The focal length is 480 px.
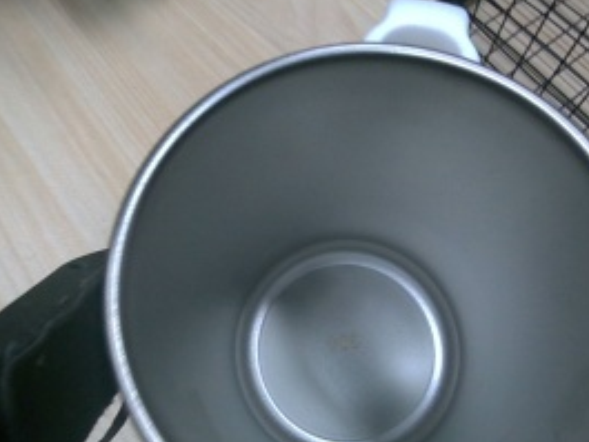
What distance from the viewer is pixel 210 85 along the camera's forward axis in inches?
8.44

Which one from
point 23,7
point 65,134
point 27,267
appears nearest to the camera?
point 27,267

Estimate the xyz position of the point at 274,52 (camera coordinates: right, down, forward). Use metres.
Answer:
(-0.009, -0.076, 0.220)

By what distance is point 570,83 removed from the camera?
8.18 inches

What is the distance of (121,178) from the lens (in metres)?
0.198

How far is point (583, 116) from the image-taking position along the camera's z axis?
201 millimetres

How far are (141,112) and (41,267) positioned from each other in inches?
2.94

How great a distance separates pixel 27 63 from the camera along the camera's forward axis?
223 mm

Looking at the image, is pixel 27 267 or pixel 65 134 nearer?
pixel 27 267

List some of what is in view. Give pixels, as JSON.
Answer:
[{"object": "white handle", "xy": [423, 25]}, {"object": "steel cup", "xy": [376, 298]}]

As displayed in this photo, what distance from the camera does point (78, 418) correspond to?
0.222 feet

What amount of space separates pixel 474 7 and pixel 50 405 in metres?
0.237

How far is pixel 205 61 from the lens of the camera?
0.721 feet

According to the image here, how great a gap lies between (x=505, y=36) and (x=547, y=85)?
3.2 centimetres

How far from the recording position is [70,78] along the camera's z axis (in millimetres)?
219

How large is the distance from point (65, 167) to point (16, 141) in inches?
1.03

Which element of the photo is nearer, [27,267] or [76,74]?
[27,267]

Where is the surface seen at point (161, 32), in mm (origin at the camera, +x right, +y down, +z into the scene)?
(-61, -87, 227)
